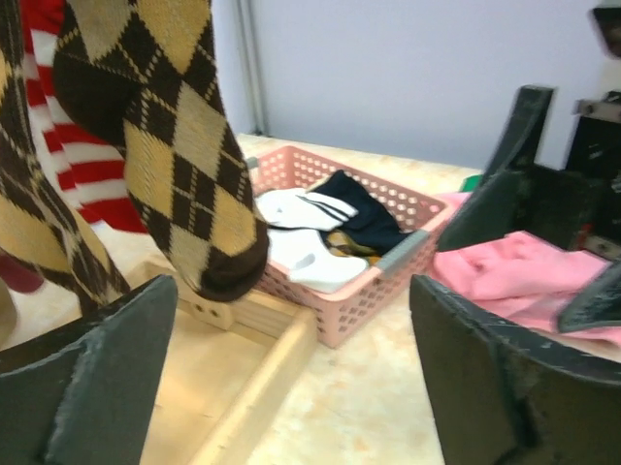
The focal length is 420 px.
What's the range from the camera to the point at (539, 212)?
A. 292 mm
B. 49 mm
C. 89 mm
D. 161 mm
A
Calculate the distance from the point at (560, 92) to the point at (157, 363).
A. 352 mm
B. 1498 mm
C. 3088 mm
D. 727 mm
D
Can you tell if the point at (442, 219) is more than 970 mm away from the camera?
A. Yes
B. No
B
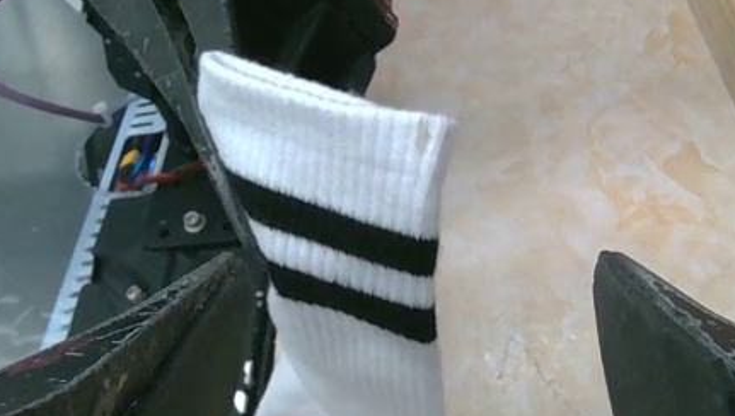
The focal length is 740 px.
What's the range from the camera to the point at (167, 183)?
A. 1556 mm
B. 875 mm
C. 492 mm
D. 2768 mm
C
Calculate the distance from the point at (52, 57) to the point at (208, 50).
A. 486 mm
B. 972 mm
A
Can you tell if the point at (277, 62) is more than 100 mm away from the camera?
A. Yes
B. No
A
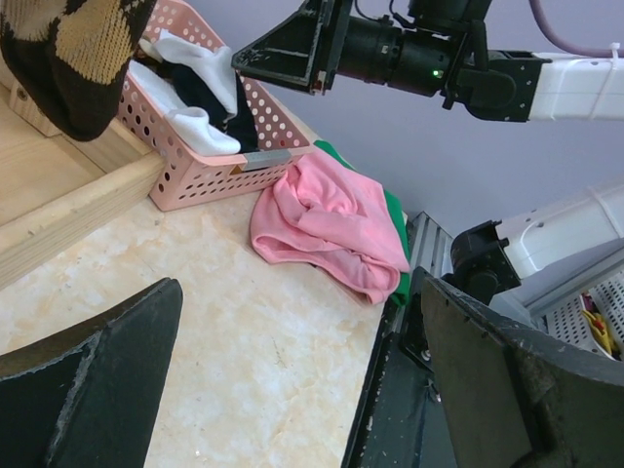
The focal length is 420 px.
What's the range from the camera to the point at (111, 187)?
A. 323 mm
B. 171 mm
A
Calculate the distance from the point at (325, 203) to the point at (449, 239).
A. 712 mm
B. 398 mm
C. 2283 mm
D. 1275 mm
B
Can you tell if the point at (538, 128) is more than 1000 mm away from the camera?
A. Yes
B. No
B
